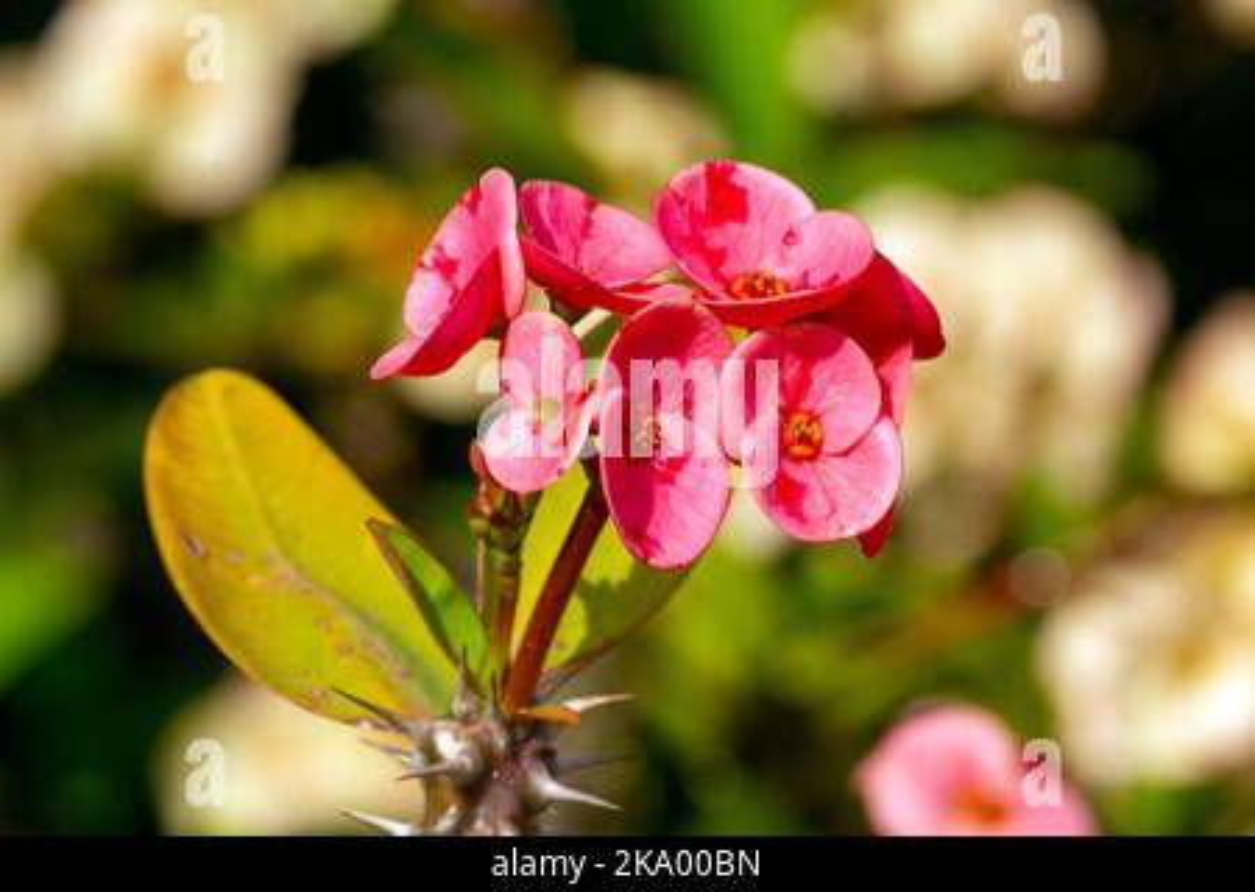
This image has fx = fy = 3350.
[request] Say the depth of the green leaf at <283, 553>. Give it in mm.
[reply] Close to 267 millimeters.
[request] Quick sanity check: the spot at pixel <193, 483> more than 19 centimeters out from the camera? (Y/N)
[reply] Y
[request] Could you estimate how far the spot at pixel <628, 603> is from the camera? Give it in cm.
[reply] 26 centimeters from the camera.
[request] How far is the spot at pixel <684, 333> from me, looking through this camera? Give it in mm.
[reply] Close to 231 millimeters.
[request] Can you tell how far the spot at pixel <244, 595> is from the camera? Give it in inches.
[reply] Around 10 inches.
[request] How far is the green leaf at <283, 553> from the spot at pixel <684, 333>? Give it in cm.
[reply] Best guess: 5 centimeters.
